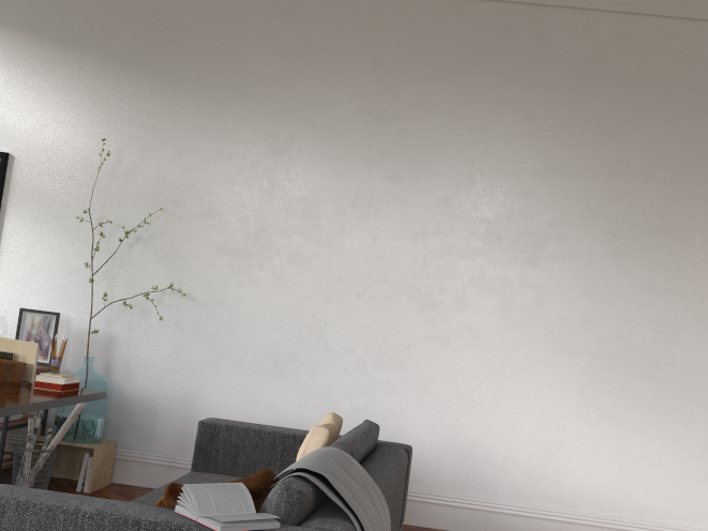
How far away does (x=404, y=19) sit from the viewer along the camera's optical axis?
262 inches

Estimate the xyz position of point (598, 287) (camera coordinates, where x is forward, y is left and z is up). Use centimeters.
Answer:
(635, -165, -15)

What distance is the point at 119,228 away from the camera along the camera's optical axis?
6.85 m

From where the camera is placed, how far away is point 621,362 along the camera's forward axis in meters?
6.29

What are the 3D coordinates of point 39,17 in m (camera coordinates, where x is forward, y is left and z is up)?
(7.04, 2.28, 1.80)

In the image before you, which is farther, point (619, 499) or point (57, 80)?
point (57, 80)

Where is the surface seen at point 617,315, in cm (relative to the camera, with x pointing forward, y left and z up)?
(632, -178, -34)

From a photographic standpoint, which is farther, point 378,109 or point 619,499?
point 378,109

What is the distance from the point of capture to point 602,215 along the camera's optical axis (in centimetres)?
637

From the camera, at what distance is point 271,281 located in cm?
667

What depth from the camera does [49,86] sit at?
23.0ft

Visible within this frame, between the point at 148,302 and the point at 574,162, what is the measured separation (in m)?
3.13

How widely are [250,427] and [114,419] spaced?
5.43 ft

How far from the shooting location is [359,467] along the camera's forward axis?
3.98 metres

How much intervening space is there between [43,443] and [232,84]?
9.00ft

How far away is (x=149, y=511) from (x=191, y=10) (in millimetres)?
4615

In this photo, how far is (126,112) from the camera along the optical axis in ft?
22.6

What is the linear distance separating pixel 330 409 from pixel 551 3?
3.20 metres

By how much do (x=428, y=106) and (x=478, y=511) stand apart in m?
2.79

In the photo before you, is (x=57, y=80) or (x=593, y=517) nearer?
(x=593, y=517)

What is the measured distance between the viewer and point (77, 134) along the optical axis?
6.94 metres
